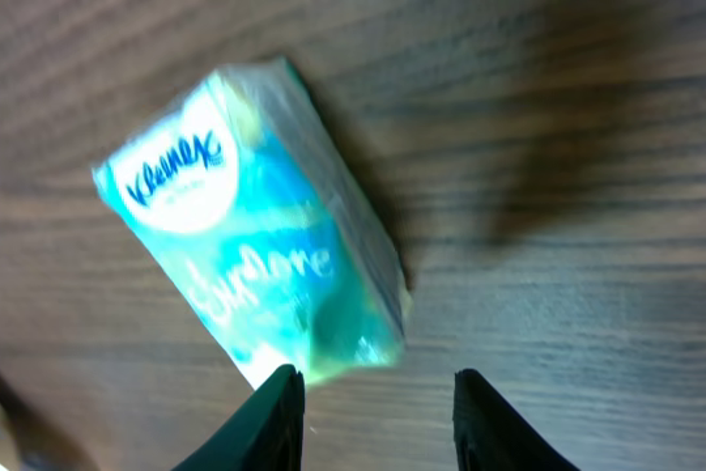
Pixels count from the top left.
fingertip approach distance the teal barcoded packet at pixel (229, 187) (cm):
1.2
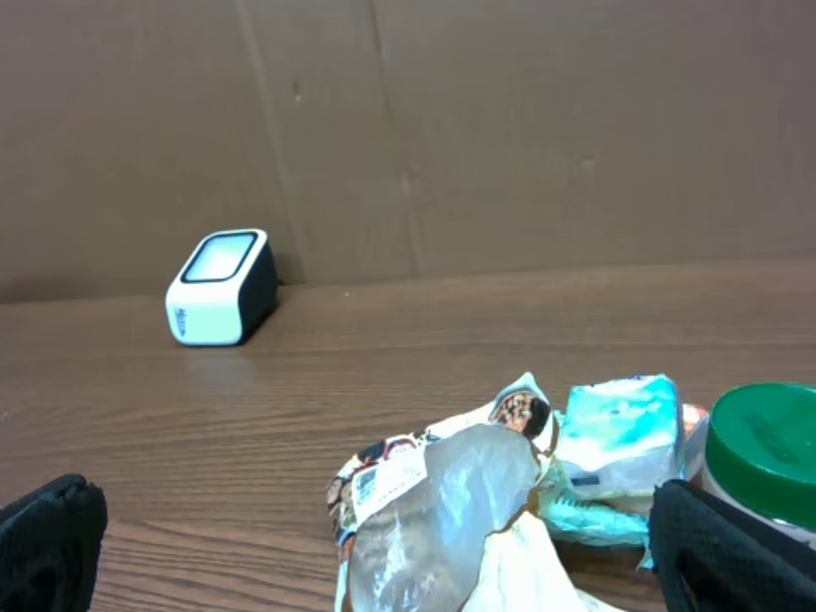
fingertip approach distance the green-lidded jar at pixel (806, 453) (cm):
10.0
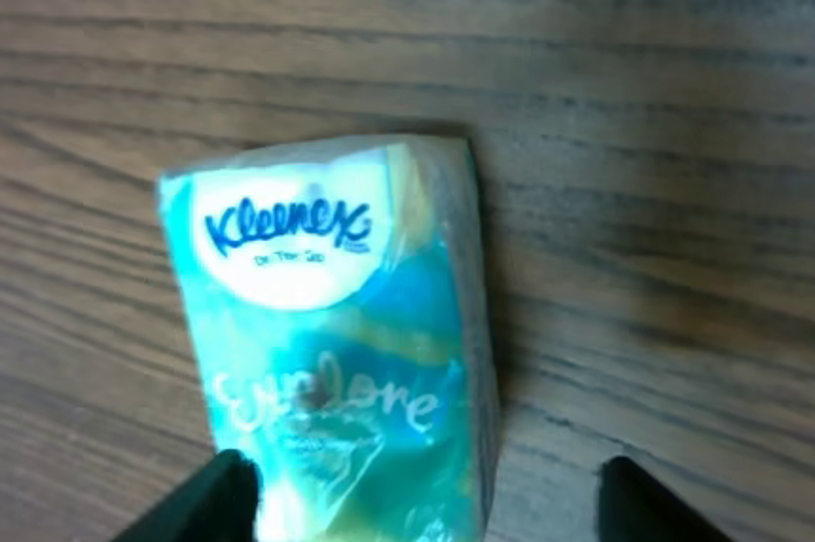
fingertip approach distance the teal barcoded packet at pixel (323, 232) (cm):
1.8
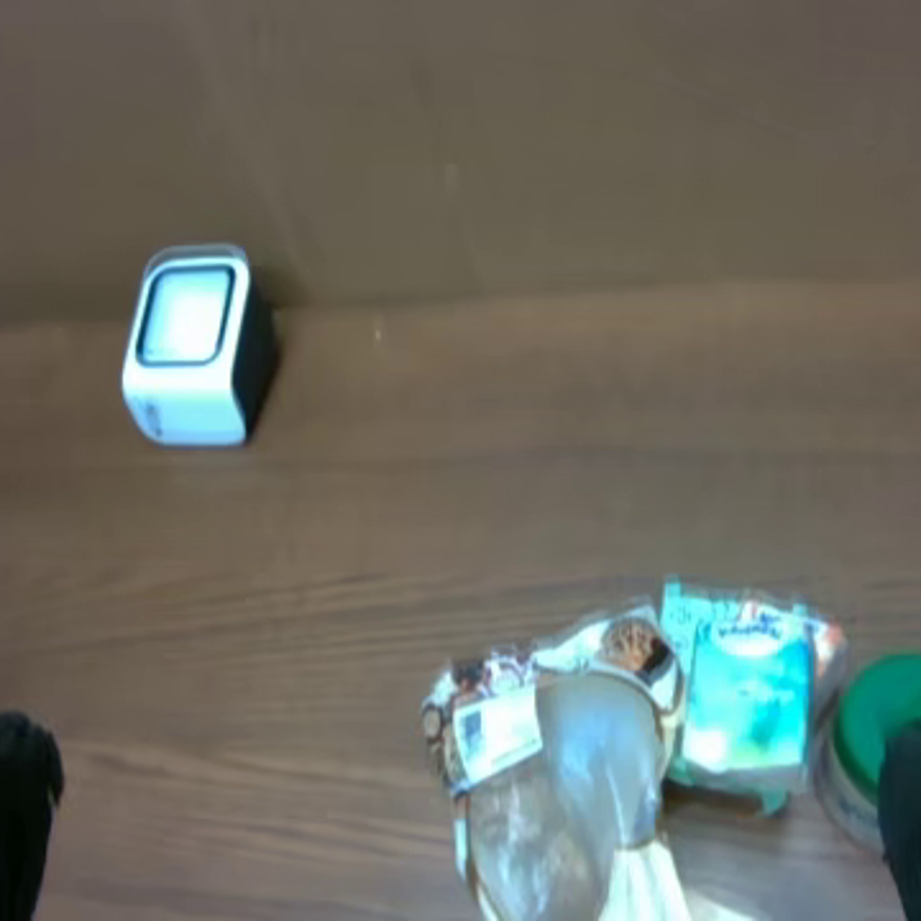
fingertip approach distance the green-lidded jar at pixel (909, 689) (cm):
20.6
